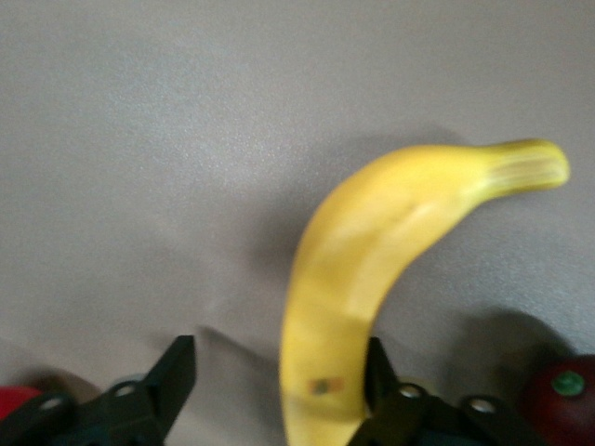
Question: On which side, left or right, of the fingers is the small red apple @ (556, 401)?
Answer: Relative to the end effector, the small red apple @ (556, 401) falls on the right.

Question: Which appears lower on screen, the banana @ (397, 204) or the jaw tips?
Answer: The jaw tips are lower in the photo.

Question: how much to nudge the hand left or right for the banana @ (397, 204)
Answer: The lateral move that lines the hand up with the banana @ (397, 204) is 45 mm right.

